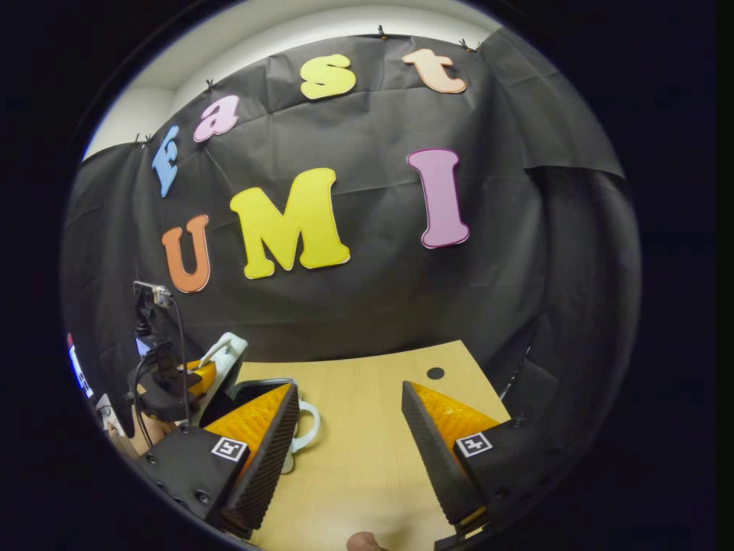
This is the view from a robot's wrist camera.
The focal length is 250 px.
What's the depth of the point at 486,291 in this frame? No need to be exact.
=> 77 cm from the camera.
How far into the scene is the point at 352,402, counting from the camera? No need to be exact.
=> 63 cm from the camera.
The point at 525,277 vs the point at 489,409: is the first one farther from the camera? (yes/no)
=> Yes.
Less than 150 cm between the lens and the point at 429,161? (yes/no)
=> Yes.
